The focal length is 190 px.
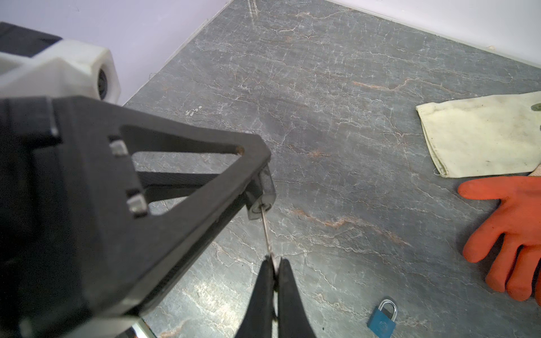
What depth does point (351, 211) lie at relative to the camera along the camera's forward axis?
29.4 cm

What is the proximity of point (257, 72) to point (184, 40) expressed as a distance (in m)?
0.23

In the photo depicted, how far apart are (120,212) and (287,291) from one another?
58 millimetres

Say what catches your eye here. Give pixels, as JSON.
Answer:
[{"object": "thin silver key", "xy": [266, 231]}]

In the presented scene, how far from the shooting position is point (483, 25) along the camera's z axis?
14.76 inches

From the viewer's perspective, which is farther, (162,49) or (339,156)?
(162,49)

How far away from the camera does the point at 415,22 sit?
42.5 cm

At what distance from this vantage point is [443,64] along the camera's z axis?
0.38 meters

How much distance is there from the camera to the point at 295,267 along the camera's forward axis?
0.900ft

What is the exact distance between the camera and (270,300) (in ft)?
0.22

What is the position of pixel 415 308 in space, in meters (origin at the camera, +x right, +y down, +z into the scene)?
(0.181, 0.175, 0.243)

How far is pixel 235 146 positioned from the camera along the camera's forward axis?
9.6 centimetres

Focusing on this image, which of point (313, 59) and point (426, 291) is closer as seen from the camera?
point (426, 291)

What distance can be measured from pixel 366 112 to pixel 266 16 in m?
0.35

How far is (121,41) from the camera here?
1.311ft

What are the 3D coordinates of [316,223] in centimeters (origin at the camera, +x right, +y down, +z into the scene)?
(6.7, 8.8, 29.3)

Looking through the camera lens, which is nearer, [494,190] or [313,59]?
[494,190]

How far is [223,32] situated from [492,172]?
0.60 m
